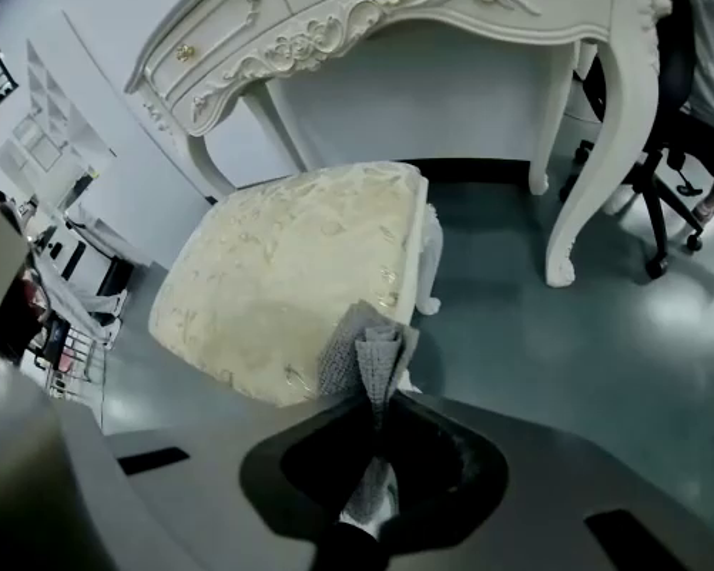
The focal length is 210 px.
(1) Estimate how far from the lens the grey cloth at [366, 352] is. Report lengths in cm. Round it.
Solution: The depth is 10 centimeters.
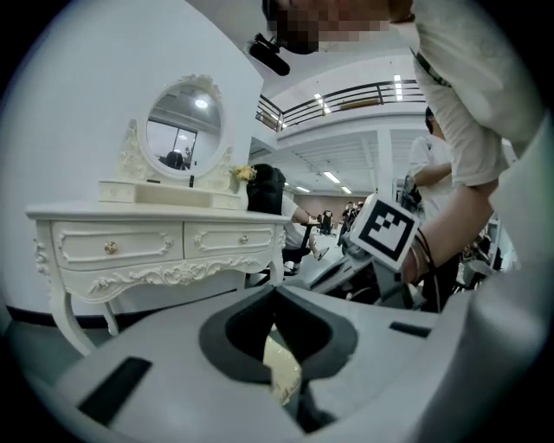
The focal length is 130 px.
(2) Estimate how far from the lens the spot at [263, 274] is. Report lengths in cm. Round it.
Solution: The depth is 149 centimeters.
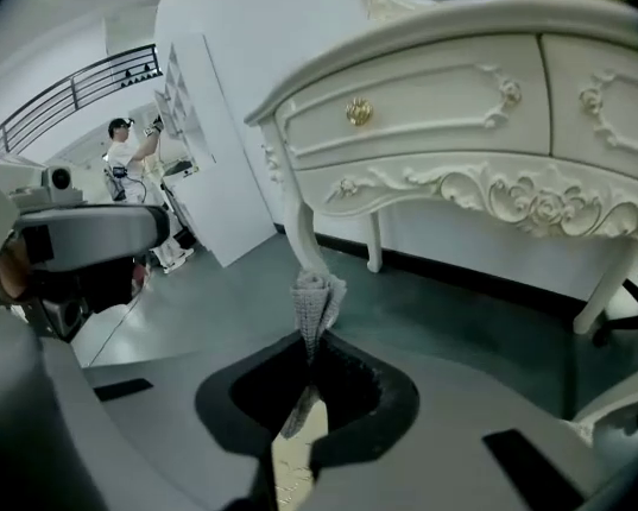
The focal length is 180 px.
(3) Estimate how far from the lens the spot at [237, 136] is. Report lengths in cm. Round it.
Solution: The depth is 119 centimeters.
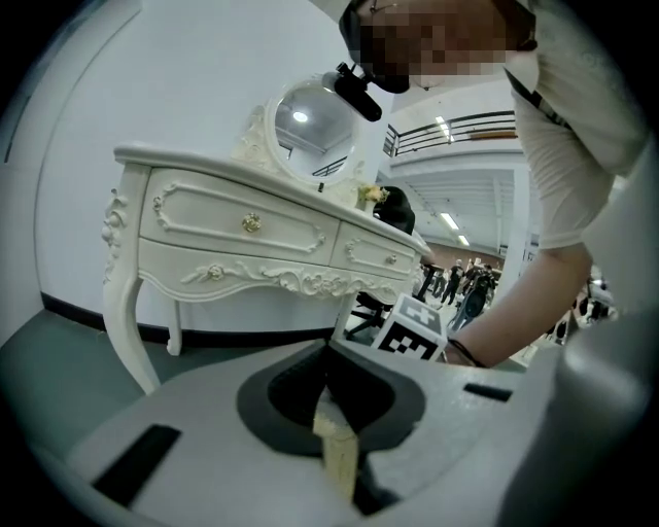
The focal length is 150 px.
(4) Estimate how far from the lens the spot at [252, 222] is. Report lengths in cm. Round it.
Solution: The depth is 24 centimeters.
